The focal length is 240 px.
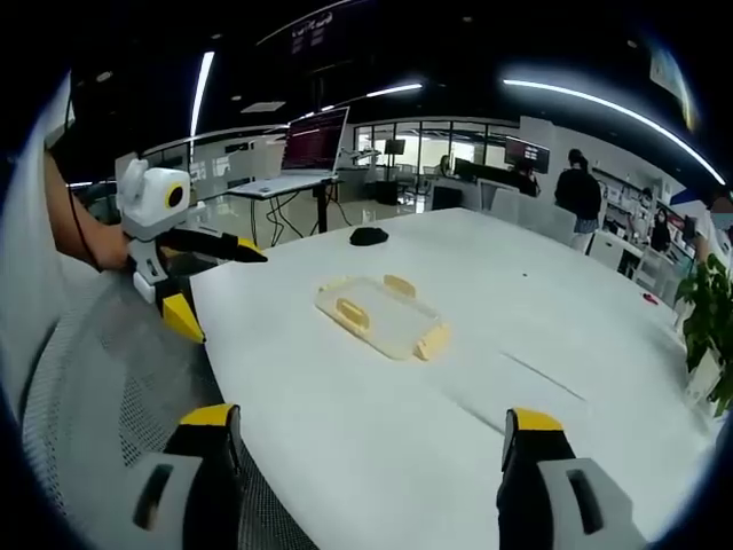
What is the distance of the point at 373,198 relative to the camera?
476.9cm

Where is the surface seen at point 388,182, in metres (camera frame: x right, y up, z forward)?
(0.418, 2.229, 4.521)

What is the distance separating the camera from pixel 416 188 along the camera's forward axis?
4.619 m

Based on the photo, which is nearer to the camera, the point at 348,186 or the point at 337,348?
the point at 337,348

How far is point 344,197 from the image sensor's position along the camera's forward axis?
455.8 centimetres

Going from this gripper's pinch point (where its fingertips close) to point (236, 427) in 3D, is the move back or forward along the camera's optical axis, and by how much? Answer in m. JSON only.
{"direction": "back", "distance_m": 0.045}

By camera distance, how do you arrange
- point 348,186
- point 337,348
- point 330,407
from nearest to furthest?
point 330,407 < point 337,348 < point 348,186

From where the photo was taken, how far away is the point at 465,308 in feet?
1.177

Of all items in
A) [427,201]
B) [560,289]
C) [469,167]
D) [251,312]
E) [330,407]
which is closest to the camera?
[330,407]

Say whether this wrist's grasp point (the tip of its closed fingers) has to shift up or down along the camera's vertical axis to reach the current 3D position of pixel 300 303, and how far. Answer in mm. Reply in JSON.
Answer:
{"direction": "up", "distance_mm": 39}

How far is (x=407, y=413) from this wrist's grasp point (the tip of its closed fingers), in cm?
10.4

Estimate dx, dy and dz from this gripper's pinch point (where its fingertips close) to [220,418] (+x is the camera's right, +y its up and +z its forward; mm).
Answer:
(-73, 2, -50)

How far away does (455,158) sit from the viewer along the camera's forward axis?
397.9 centimetres

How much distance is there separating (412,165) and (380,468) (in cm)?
541.0

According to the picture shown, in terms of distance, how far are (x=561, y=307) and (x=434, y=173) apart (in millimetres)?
4855

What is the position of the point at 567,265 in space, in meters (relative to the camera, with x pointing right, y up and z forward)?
(0.619, 0.086, 0.558)

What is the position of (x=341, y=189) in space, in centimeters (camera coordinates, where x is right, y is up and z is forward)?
(-52.2, 204.7, 446.5)

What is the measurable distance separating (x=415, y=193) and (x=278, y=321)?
16.169 feet

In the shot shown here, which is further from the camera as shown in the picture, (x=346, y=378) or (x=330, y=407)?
(x=346, y=378)

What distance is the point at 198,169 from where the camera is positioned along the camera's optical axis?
382.2cm

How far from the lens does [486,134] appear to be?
3719 mm

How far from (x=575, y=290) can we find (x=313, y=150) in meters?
0.884

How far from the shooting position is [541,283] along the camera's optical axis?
1.455ft

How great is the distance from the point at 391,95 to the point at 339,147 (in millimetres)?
5472

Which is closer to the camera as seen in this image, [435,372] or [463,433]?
[463,433]

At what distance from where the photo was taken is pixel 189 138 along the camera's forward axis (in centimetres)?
338.8

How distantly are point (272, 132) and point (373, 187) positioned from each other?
2735 mm
